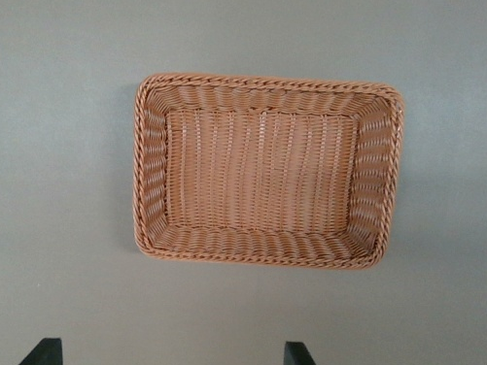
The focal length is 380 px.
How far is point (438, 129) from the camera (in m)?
0.538
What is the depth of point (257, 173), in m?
0.555
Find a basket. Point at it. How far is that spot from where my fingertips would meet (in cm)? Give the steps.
Where the fingertips would meet: pixel (173, 361), depth ≈ 16.4 cm
Basket: pixel (260, 171), depth ≈ 55.4 cm
Forward = object depth - fingertip depth = 55.4 - 16.4 = 39.0 cm
Right of the fingertips ≈ 10.2 cm
Down from the fingertips ≈ -13.3 cm
Straight-line distance = √(forward² + right² + down²) = √(39.0² + 10.2² + (-13.3)²) = 42.4 cm
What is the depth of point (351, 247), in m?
0.539
